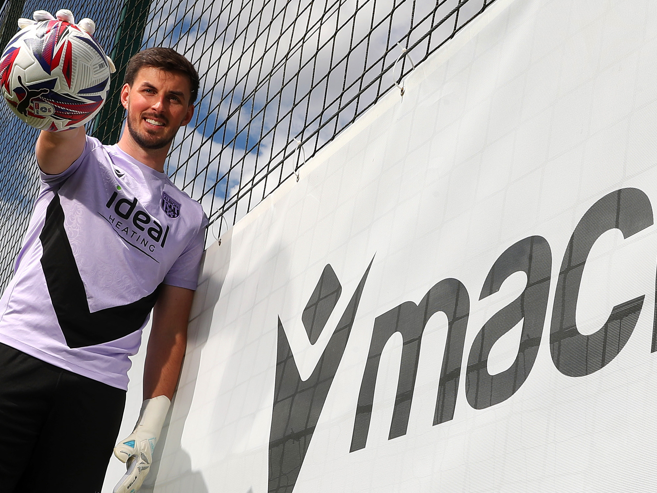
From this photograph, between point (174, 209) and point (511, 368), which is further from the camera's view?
point (174, 209)

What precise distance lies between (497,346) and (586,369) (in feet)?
0.70

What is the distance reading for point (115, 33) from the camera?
4.50m

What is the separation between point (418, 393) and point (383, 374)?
14 centimetres

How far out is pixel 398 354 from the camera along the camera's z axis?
1.68 metres

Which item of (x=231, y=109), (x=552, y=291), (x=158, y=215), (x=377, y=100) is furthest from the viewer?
(x=231, y=109)

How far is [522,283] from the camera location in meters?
1.43

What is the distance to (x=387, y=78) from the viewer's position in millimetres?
2352

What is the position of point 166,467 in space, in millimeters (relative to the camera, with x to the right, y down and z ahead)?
(-407, 559, 2579)

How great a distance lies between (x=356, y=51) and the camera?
2505 millimetres

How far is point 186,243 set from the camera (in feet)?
9.08

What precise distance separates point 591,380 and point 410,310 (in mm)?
513

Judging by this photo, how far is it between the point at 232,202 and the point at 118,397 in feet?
2.69

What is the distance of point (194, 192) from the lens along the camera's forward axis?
3357 mm

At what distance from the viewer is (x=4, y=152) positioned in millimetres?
6566

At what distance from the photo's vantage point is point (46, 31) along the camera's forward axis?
2.13m

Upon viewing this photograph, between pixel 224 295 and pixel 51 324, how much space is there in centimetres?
45

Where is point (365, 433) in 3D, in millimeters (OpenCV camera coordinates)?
(62, 315, 1692)

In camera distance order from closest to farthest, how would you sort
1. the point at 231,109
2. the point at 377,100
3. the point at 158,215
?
the point at 377,100 → the point at 158,215 → the point at 231,109

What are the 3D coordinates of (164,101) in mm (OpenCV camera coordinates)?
(-428, -377, 2775)

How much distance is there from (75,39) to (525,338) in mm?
1192

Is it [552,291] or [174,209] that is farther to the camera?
[174,209]
